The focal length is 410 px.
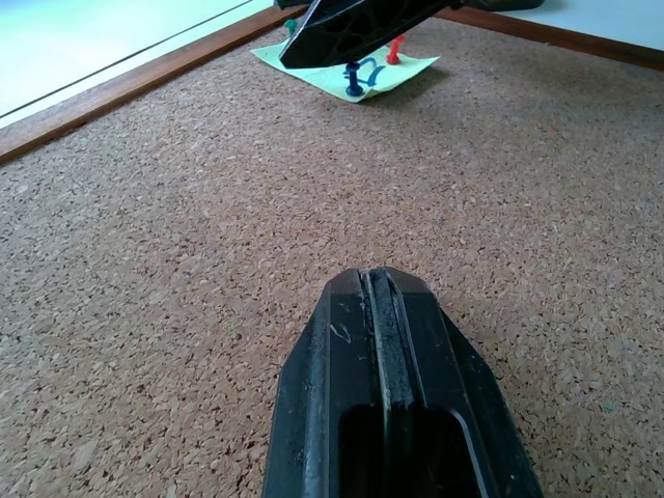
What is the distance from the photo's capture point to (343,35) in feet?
0.525

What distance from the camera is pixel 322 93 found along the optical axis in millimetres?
182

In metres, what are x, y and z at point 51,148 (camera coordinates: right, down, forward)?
(-0.107, -0.039, 0.155)

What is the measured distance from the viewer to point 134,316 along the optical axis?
0.351 ft

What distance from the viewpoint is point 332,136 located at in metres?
0.161

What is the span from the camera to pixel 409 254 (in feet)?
0.400

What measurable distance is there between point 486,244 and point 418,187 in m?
0.031

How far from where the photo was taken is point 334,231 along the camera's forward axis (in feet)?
0.419

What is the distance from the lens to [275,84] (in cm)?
18.7

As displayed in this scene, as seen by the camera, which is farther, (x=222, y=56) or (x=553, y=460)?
(x=222, y=56)

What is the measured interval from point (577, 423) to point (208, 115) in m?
0.164

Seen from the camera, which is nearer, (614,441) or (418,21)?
(614,441)

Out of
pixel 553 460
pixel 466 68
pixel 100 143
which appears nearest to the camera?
pixel 553 460

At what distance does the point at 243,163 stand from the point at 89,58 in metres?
0.118

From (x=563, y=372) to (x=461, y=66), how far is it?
0.517ft

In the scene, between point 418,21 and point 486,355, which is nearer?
point 486,355

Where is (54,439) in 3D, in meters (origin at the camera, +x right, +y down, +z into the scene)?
(-0.060, 0.041, 0.087)

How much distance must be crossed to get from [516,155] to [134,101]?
161 mm

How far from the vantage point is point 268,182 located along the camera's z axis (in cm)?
14.2

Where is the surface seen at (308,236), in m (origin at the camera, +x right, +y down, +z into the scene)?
(-0.007, -0.005, 0.126)

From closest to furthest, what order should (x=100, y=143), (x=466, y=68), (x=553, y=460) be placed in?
1. (x=553, y=460)
2. (x=100, y=143)
3. (x=466, y=68)

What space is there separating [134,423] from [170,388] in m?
0.010

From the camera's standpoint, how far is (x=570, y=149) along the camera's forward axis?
0.156 meters
